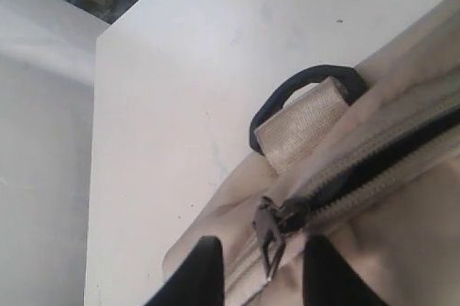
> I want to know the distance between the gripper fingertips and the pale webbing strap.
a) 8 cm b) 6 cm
b) 6 cm
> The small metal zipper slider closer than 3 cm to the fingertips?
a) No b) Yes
b) Yes
